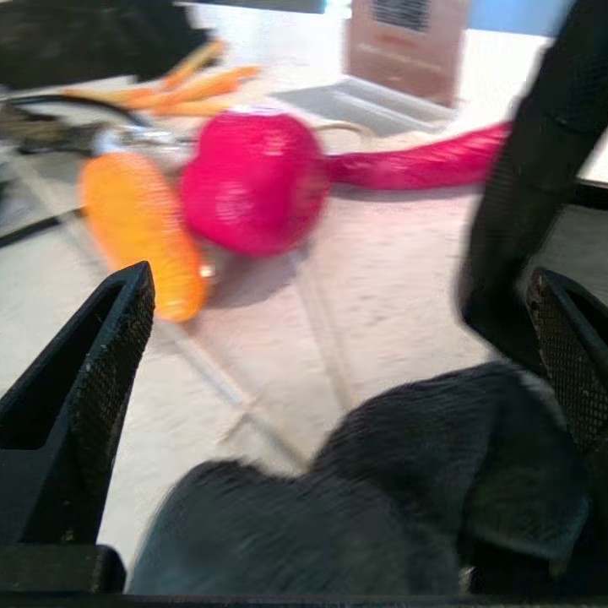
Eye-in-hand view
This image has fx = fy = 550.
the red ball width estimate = 6.8 cm
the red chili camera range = 32.6 cm
